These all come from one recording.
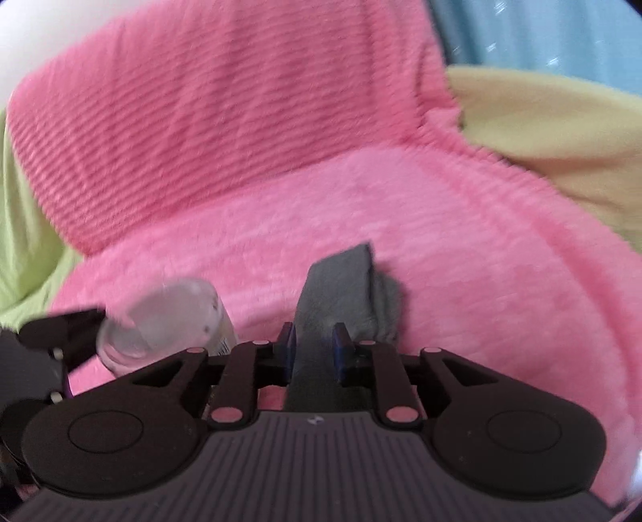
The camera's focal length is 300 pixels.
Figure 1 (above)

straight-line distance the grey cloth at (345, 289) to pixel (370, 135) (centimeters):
38.7
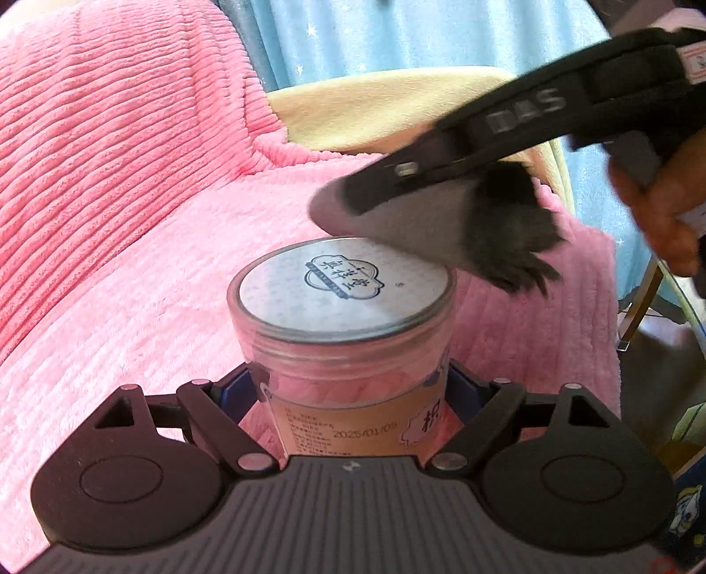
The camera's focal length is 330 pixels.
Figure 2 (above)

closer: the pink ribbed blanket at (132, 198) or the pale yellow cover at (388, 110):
pink ribbed blanket
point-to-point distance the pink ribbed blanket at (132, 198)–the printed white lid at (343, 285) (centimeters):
41.5
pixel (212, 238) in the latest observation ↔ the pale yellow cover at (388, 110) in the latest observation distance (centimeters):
34.8
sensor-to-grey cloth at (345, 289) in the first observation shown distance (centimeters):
20.2
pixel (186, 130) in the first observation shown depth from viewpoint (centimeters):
40.5
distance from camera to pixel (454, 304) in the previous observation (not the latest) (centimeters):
20.7
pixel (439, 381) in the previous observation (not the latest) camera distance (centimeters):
7.0
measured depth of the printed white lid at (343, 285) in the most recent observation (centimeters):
10.7
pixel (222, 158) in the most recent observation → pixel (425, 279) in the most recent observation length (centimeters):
50.6
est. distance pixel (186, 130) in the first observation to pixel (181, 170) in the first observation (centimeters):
6.6
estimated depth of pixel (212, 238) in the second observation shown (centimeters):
35.3
